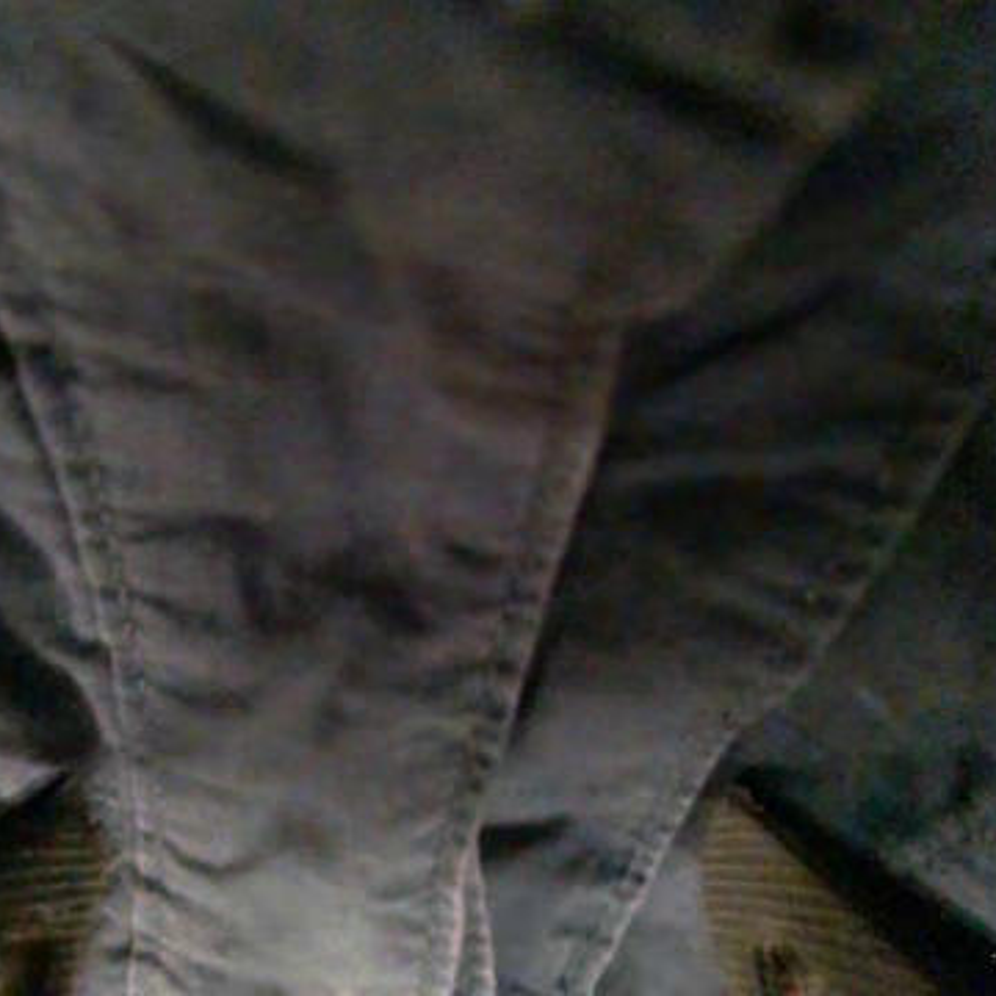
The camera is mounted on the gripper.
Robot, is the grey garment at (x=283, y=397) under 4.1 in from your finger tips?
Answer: yes
